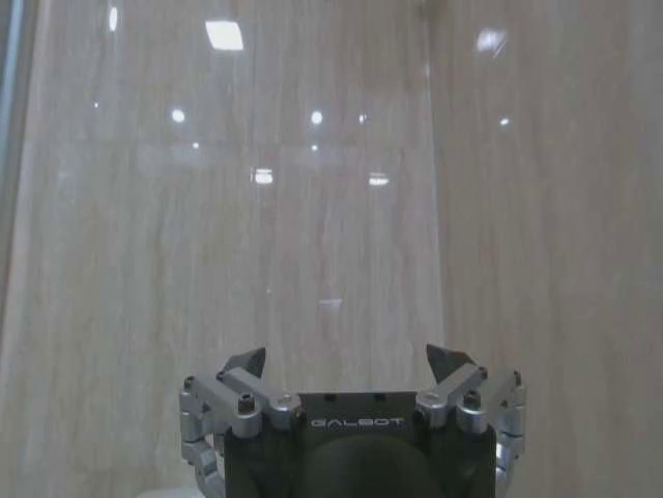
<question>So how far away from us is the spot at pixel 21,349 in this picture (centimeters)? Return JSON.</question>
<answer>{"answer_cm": 77.8}</answer>
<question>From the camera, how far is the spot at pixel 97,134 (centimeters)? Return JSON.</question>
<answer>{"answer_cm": 85.4}</answer>
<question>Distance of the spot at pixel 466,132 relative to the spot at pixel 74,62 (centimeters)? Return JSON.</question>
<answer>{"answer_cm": 99.8}</answer>
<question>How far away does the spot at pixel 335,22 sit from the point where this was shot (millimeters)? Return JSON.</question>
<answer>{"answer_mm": 937}</answer>
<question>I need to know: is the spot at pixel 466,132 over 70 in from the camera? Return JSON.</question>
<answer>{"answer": false}</answer>
